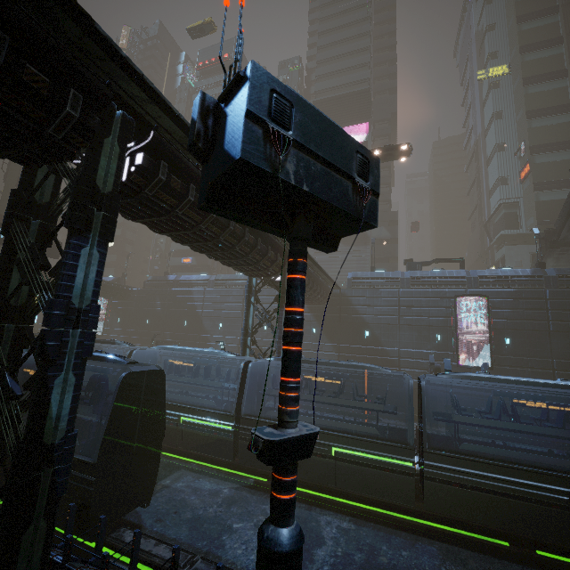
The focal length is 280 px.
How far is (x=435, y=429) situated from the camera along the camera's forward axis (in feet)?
71.9

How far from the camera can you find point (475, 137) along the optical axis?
58688mm

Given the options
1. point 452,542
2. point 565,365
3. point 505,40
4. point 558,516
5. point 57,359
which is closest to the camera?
point 57,359

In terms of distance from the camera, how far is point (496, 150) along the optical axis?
4741 centimetres

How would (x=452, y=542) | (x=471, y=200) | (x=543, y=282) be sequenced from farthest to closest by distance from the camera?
1. (x=471, y=200)
2. (x=543, y=282)
3. (x=452, y=542)

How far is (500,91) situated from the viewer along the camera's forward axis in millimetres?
48344

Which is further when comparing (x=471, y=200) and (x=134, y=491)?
(x=471, y=200)

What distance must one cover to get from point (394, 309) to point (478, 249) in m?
39.8

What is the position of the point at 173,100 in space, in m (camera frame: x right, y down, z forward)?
(-29.07, -48.07, 74.12)

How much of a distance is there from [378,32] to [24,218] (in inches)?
2675

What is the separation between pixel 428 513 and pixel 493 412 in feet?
16.8

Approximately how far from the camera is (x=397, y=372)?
2791 cm

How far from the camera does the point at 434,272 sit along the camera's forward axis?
96.0ft

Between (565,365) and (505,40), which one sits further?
(505,40)

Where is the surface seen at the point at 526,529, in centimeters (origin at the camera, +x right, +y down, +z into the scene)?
(852, 861, 1004)

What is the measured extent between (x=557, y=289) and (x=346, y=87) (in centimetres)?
4106

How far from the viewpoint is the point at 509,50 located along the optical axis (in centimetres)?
4891

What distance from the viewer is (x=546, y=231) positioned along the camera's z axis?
94.7ft

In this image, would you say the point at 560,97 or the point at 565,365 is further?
the point at 560,97

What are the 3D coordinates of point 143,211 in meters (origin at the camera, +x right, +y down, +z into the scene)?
(-4.92, -2.56, 9.94)

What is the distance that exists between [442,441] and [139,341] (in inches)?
1520

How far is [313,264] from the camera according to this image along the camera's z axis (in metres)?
22.5

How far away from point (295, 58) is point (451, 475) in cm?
6949
